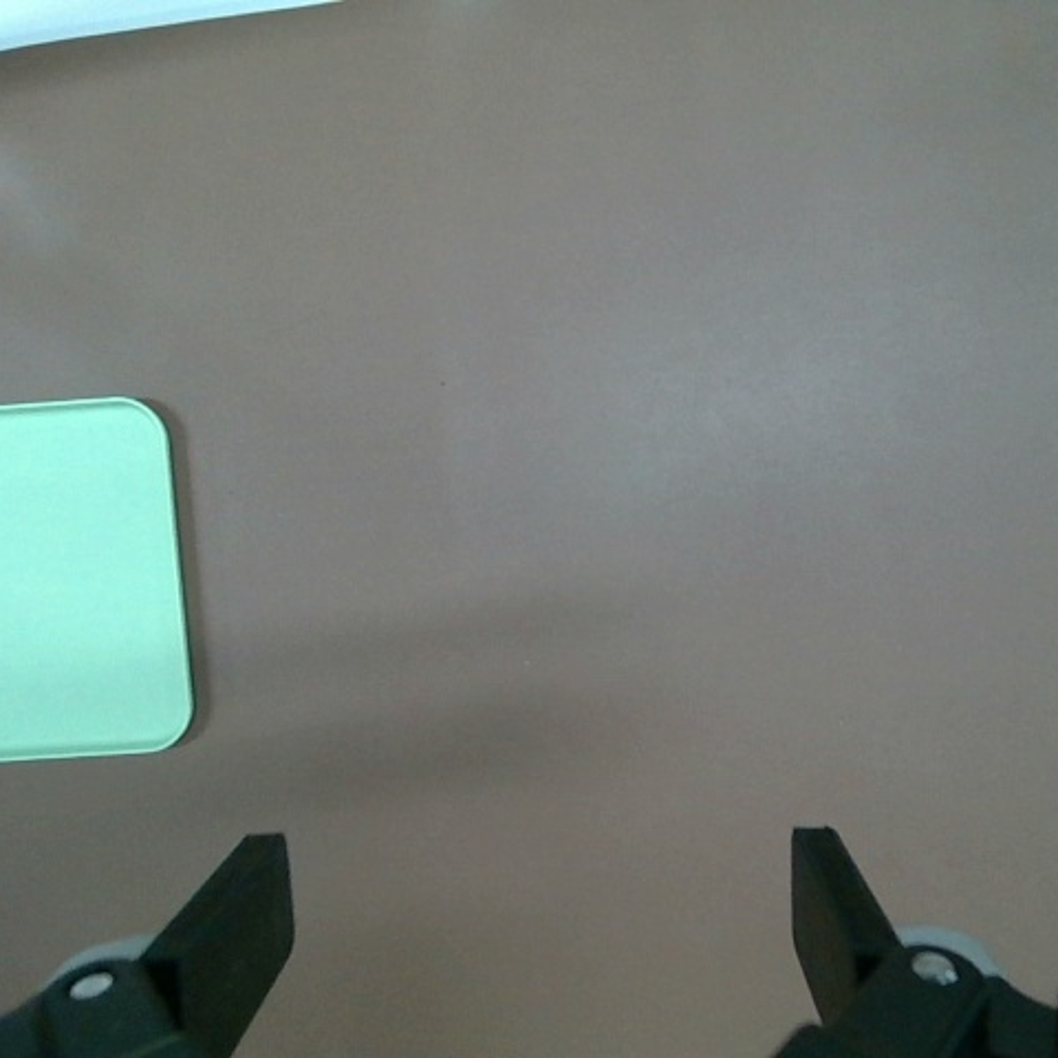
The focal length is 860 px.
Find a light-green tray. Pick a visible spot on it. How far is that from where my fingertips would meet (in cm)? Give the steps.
Where the fingertips would meet: at (542, 843), depth ≈ 16.4 cm
Light-green tray: at (36, 616), depth ≈ 63.7 cm
Forward = object depth − fingertip depth = 63.7 − 16.4 = 47.3 cm
Right of the fingertips ≈ -41.2 cm
Down from the fingertips ≈ 0.3 cm
Total distance = √(forward² + right² + down²) = √(47.3² + (-41.2)² + 0.3²) = 62.7 cm
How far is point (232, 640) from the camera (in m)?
0.64
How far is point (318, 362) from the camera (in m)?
0.63
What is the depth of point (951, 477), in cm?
62.9
